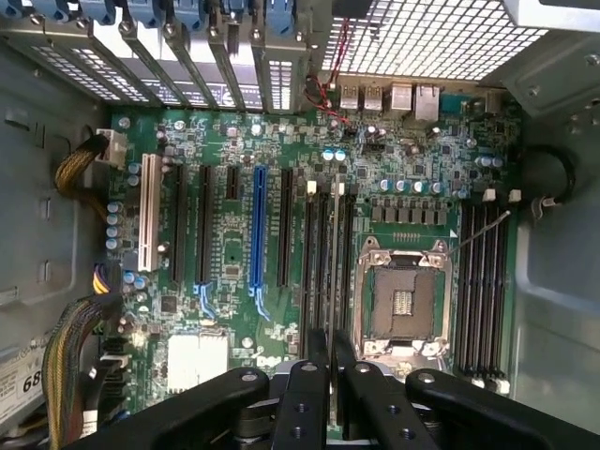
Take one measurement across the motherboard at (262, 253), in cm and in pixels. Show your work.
Actual size ~ 27.2 cm
Edges: (107, 261), (459, 244)
Size in pixels = sqrt((459 - 107)**2 + (261 - 244)**2) = 352 px
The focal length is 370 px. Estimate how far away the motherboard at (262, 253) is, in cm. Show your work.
Distance from the camera = focal length * actual size / size in pixels = 370 * 27.2 / 352 = 28.6 cm
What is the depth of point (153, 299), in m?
0.28
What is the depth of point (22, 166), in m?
0.20
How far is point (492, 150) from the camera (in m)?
0.29
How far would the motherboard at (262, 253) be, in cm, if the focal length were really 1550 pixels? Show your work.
Distance from the camera = focal length * actual size / size in pixels = 1550 * 27.2 / 352 = 119.8 cm
